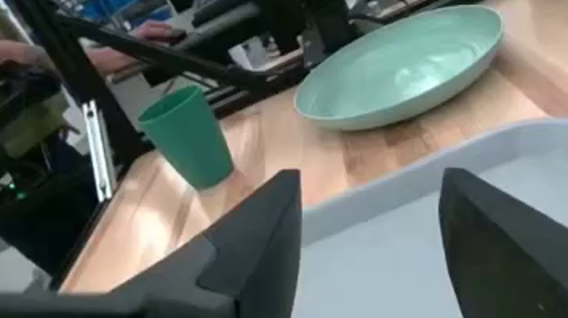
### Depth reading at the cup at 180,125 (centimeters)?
54.2 cm

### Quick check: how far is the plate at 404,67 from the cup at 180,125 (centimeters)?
27.2 cm

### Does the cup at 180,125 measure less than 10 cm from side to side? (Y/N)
Y

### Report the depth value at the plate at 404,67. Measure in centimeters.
63.3 cm

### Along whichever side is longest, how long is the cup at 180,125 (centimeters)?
11.4 cm

